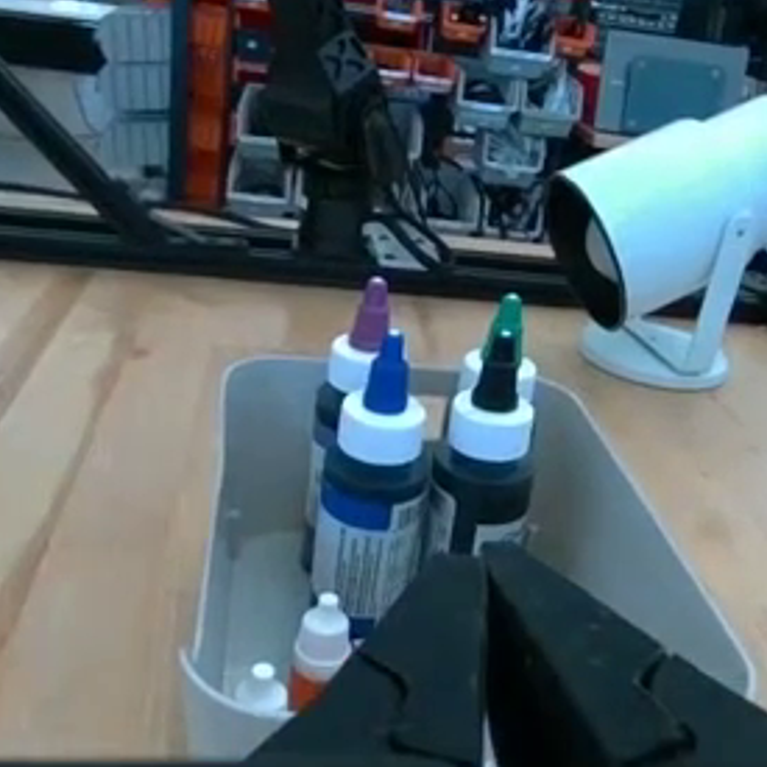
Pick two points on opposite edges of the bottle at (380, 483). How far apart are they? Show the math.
True size ≈ 3.4 cm
Edges: (321, 477), (424, 489)
Apparent size = √((424 − 321)² + (489 − 477)²) = 104 px
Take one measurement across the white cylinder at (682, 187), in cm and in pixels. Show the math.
True size ≈ 8.3 cm
Edges: (657, 133), (714, 254)
Apparent size = √((714 − 657)² + (254 − 133)²) = 134 px
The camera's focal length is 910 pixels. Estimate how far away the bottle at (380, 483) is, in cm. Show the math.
Distance = focal length × true size ÷ apparent size = 910 × 3.4 ÷ 104 = 29.8 cm
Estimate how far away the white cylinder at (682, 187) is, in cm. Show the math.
Distance = focal length × true size ÷ apparent size = 910 × 8.3 ÷ 134 = 56.4 cm
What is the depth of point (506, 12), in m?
2.109
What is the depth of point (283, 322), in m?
0.616
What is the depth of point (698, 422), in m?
0.555
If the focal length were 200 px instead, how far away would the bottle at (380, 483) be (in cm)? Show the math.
Distance = focal length × true size ÷ apparent size = 200 × 3.4 ÷ 104 = 6.5 cm
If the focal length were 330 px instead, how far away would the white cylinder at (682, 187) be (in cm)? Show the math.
Distance = focal length × true size ÷ apparent size = 330 × 8.3 ÷ 134 = 20.4 cm
